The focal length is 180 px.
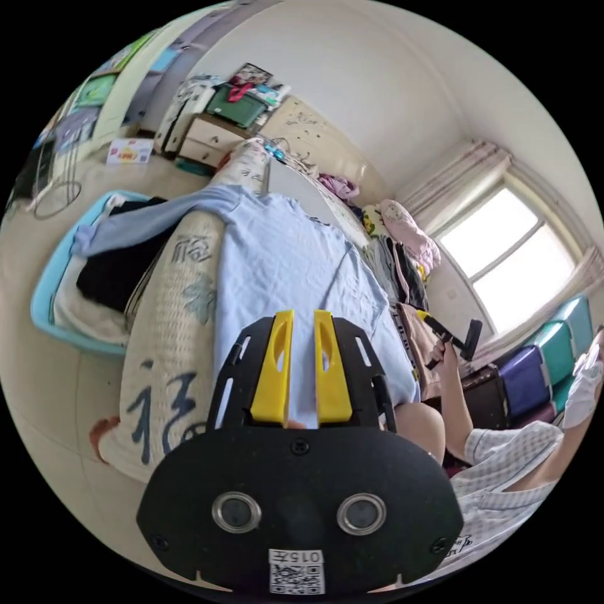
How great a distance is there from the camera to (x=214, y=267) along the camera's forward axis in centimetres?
24.3

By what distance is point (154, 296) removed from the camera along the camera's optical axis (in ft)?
0.58

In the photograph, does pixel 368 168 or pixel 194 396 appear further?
pixel 368 168

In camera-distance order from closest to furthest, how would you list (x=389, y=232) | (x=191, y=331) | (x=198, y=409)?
(x=198, y=409), (x=191, y=331), (x=389, y=232)

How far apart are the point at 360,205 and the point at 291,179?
4.941 feet

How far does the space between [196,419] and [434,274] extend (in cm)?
226.9

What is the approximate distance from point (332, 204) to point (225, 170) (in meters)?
0.96

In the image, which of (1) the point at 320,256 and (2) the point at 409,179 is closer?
(1) the point at 320,256

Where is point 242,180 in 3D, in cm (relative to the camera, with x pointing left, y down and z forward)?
(22.7, -46.6, 52.4)

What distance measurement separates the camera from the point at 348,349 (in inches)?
3.47

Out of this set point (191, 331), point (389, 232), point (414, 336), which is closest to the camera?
point (191, 331)

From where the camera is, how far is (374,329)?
448 mm

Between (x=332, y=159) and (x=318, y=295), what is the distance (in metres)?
2.14

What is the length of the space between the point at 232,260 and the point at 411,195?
8.790 ft

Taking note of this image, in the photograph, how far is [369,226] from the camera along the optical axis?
5.395ft

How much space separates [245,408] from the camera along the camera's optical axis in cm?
6.2

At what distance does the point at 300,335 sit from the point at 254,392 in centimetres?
20.1

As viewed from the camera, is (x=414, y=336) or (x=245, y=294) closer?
(x=245, y=294)

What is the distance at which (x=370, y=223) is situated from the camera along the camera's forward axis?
1647 mm

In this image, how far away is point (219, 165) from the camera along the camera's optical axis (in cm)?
111.1

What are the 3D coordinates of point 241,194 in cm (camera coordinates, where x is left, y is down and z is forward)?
(17.3, -31.1, 41.1)

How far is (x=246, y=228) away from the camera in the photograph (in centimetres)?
32.8

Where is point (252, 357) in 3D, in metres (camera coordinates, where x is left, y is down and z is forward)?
(0.026, 0.025, 0.084)
